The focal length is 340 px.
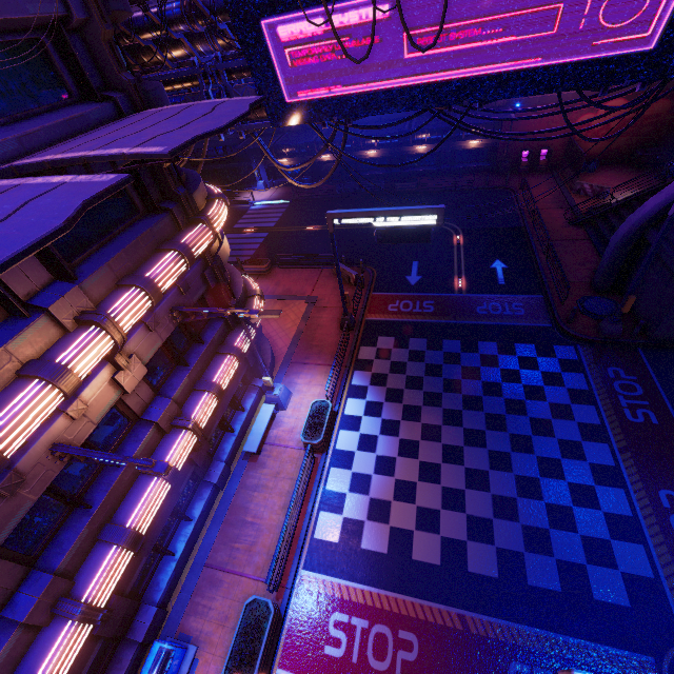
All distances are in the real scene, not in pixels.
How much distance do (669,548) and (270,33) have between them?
71.2 feet

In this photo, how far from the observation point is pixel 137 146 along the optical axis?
224 inches

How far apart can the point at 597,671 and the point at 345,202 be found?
114 feet

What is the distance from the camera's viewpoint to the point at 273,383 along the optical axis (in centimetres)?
1694

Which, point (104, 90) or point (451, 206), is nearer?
point (104, 90)

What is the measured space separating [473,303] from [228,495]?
668 inches

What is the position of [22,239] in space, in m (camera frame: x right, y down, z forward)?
(-3.22, -1.00, 3.45)

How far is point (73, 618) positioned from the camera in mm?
7719

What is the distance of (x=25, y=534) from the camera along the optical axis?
8.05m

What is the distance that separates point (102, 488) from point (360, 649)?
29.8 feet

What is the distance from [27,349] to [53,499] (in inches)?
164

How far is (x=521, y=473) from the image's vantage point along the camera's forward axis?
13289 mm

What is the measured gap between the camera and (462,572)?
11336mm

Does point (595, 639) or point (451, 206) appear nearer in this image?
point (595, 639)

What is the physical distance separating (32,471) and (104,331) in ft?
11.1

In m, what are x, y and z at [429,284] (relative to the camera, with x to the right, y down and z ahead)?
(6.22, -3.52, 22.73)

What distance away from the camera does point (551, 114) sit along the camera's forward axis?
44.1ft

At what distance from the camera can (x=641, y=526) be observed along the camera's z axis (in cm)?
1149

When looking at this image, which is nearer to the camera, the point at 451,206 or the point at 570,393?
the point at 570,393

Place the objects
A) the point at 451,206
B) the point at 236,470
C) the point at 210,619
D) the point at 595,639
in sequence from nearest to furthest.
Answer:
the point at 595,639, the point at 210,619, the point at 236,470, the point at 451,206

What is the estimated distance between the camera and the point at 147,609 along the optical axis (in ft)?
36.4

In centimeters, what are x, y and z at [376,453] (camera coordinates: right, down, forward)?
(173, 511, 1480)

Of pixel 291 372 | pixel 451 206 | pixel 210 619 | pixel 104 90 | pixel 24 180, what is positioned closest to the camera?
pixel 24 180
